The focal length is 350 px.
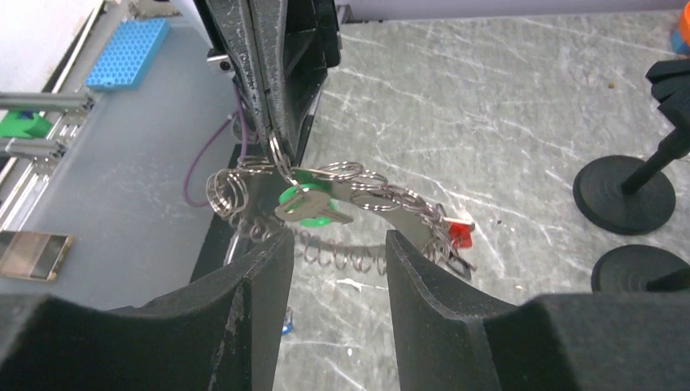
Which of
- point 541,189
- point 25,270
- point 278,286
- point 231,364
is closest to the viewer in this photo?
point 231,364

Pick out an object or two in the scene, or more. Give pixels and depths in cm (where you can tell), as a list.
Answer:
- green key [307,206]: 16.1 cm
- red key [458,235]
- keyring [382,199]

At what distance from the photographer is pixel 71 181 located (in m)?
0.66

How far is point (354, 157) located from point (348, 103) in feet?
0.37

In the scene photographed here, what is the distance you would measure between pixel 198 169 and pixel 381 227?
0.34 m

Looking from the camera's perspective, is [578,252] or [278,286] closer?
[278,286]

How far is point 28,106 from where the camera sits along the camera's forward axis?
2.527 feet

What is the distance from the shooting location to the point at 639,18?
1.884 feet

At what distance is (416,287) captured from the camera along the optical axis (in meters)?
0.08

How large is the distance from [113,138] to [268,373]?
29.67 inches

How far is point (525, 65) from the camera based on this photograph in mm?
577

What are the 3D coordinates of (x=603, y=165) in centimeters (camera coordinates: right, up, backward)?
(33.6, 3.7, -46.6)

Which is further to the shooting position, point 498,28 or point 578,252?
point 498,28

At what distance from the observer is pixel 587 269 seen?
42.7 centimetres

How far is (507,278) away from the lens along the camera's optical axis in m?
0.44

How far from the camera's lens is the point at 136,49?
2.536ft

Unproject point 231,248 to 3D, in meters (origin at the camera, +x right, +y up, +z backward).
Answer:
(-0.180, -0.081, -0.530)

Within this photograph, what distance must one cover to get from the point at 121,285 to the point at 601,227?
0.69 metres
